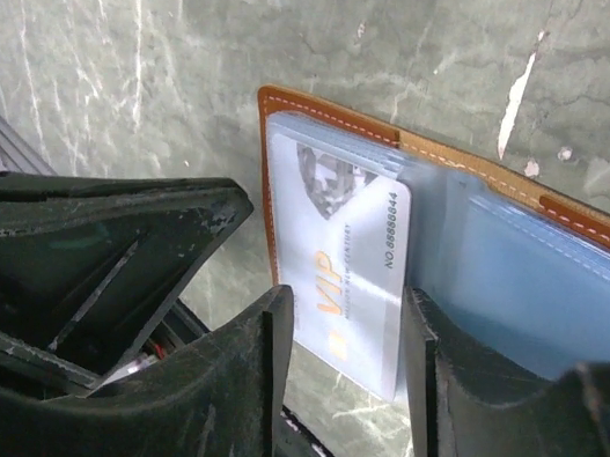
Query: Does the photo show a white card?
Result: yes
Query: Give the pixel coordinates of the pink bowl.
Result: no pink bowl visible
